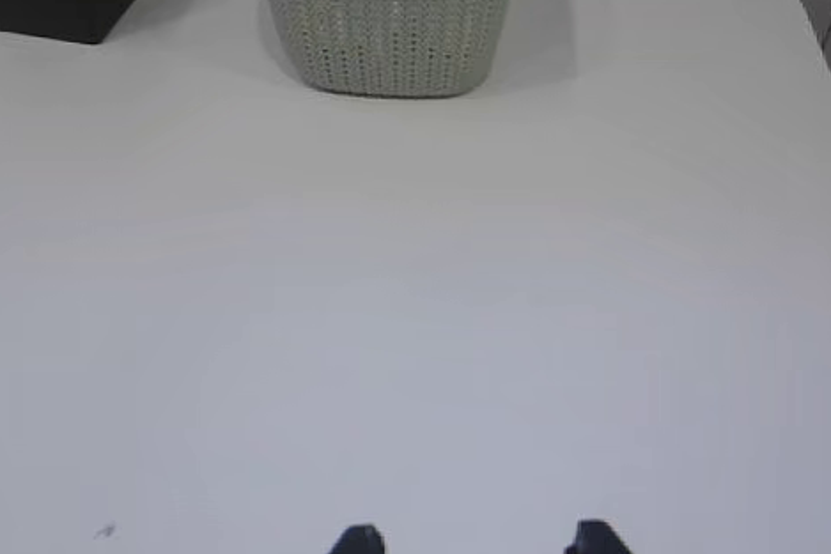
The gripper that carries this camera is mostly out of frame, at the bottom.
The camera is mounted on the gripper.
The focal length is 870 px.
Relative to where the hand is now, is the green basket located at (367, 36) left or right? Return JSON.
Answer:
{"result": "left"}
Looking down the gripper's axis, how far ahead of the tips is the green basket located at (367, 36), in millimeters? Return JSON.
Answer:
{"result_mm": 438}
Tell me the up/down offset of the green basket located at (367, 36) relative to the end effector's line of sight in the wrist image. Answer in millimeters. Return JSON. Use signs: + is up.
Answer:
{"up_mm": 39}
